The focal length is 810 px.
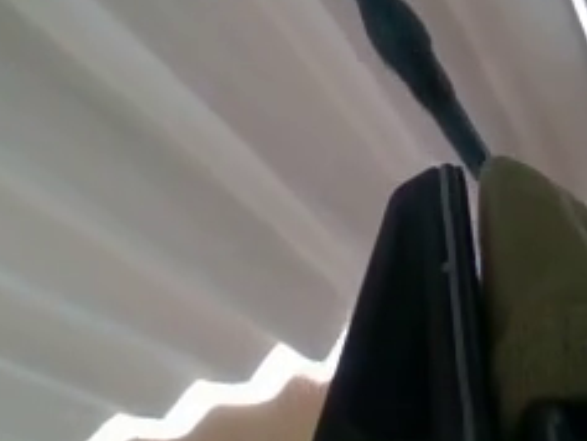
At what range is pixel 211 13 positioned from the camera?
813mm

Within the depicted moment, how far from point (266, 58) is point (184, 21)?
99mm

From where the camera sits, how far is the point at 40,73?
0.887 m

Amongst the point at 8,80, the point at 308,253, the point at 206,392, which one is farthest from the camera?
the point at 206,392

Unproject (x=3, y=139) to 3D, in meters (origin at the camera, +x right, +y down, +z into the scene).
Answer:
(-0.311, -0.088, 0.944)

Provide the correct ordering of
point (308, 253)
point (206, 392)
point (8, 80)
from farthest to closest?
point (206, 392) > point (308, 253) > point (8, 80)

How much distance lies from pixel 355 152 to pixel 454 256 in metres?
0.917

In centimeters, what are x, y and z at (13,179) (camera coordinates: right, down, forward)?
(-31.8, -4.7, 99.8)

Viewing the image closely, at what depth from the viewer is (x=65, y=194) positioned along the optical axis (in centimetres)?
103.0

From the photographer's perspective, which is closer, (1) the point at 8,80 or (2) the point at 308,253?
(1) the point at 8,80

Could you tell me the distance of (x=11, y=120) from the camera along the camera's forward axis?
0.924m

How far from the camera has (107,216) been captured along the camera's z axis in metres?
1.075

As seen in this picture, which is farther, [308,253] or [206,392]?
[206,392]

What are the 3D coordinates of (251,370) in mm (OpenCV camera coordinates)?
(-69, 266, 1468)

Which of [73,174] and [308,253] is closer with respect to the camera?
[73,174]

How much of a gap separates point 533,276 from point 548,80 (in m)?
0.891

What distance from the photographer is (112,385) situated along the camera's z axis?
4.743 feet

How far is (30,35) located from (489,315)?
0.816 metres

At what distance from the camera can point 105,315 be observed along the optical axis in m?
1.260

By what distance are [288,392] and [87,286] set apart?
434 millimetres

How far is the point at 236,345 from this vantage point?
1.382 metres

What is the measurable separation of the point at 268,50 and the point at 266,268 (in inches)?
17.54

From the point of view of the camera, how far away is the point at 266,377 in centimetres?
148.8
